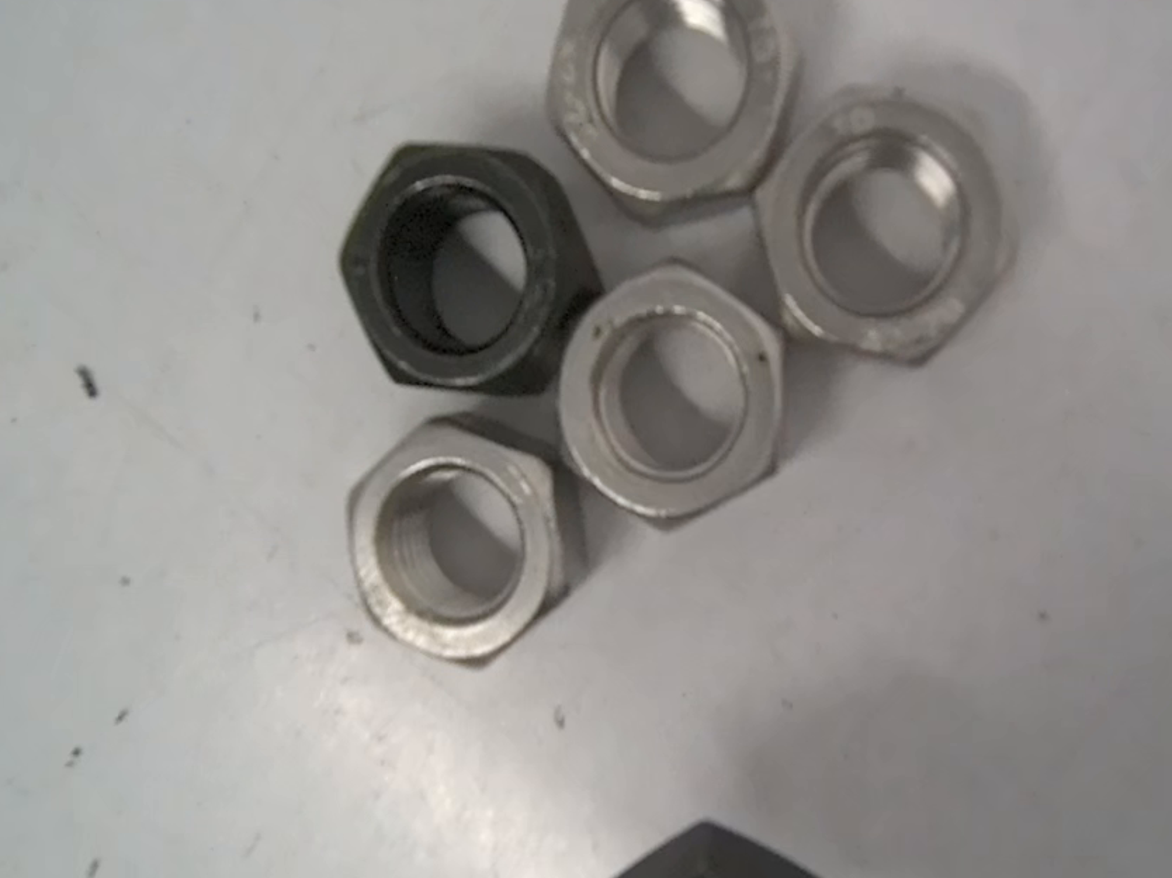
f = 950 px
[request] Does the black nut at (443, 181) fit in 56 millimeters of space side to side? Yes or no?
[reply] yes
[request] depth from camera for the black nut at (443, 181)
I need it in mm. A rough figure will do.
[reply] approx. 92 millimeters
